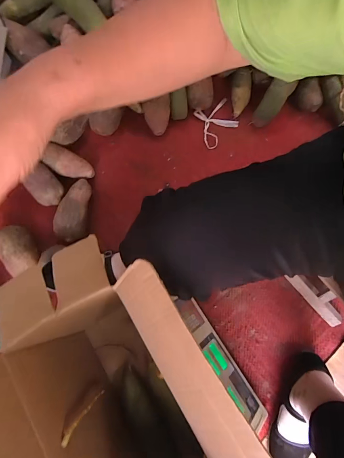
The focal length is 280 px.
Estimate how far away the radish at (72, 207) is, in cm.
68.4
